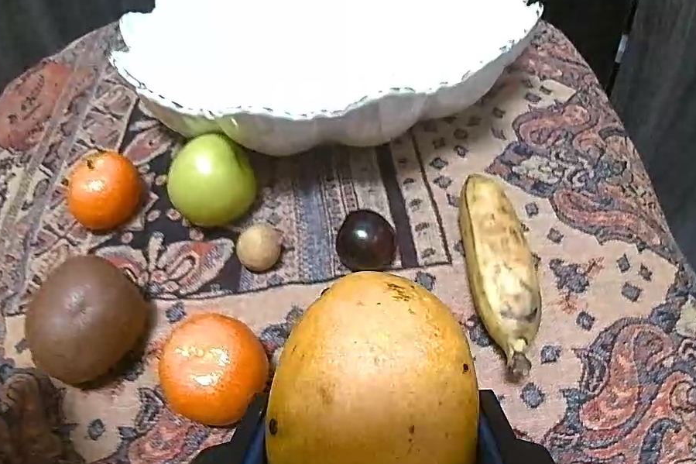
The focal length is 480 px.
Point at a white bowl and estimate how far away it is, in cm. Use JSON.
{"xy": [354, 35], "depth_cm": 34.0}
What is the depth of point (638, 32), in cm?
37.8
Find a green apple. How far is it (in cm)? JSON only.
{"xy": [211, 186], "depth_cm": 22.4}
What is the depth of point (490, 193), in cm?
22.1
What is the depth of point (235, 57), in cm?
32.6
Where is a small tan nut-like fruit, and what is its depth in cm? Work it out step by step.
Location: (258, 249)
Edge pixels: (259, 224), (259, 271)
Apparent size = 271 - 224 = 47 px
True size ≈ 2.3 cm
Depth = focal length × true size / apparent size = 480 × 2.3 / 47 = 23.5 cm
